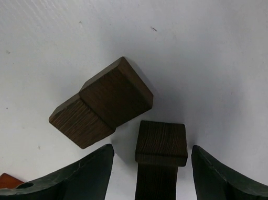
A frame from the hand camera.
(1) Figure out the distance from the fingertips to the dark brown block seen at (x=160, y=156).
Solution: 3.1 cm
